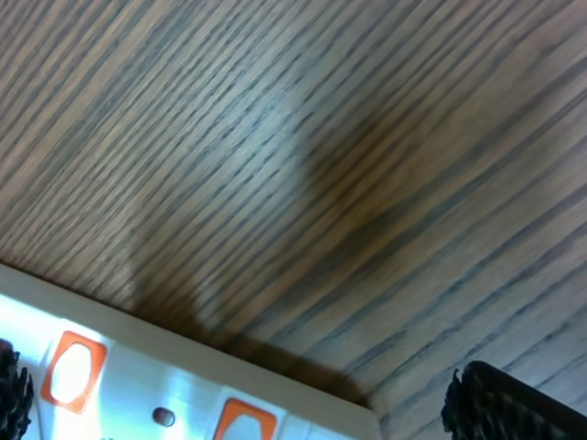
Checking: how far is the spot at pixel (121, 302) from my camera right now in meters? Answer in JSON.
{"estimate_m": 0.145}
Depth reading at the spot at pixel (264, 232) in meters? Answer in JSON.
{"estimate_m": 0.136}
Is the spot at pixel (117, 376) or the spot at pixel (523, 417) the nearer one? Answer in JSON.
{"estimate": "spot at pixel (523, 417)"}
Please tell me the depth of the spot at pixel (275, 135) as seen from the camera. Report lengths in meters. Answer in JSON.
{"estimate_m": 0.131}
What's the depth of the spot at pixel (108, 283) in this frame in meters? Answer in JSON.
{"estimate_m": 0.144}
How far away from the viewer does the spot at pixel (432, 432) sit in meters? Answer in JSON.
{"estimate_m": 0.142}
